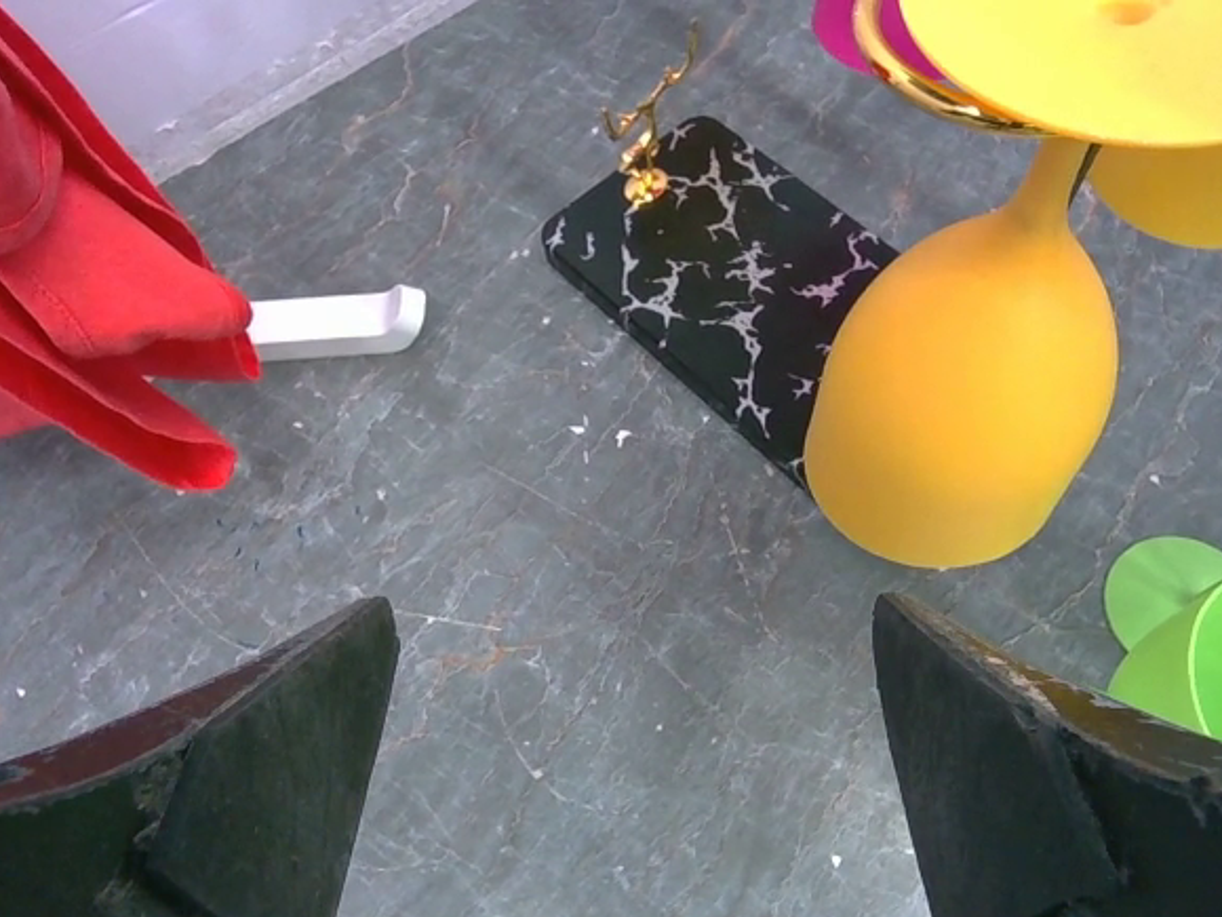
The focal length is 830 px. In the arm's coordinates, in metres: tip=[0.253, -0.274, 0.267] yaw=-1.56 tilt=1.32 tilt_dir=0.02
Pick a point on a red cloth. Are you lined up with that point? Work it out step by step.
Red cloth: pixel (89, 294)
Spot straight below the gripper: (667, 779)
Error right in the picture: about -0.180 m
Error up in the picture: about 0.129 m
Picture right, in the arm's axes = (cos(yaw), sin(yaw)) = (cos(-1.56), sin(-1.56)) = (0.011, -1.000)
Picture up, in the arm's axes = (-sin(yaw), cos(yaw)) = (1.000, 0.011)
Move = error right * picture right + error up * picture up = -0.180 * (0.011, -1.000) + 0.129 * (1.000, 0.011) = (0.127, 0.181) m
Goal = tip + move = (0.253, -0.274) + (0.127, 0.181) = (0.380, -0.093) m
Distance to move = sqrt(0.127^2 + 0.181^2) = 0.221 m
Lined up (within 0.02 m)? 0.221 >= 0.02, so no
